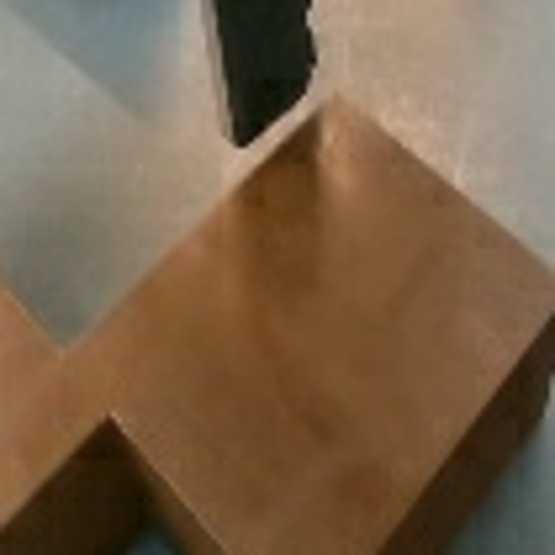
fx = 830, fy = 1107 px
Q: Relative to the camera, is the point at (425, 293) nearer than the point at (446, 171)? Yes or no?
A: yes
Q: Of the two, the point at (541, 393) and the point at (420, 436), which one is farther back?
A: point at (541, 393)
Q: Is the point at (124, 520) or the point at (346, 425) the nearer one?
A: point at (346, 425)
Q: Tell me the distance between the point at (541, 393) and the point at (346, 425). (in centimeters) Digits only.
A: 4.7
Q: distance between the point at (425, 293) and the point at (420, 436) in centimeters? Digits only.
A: 2.3
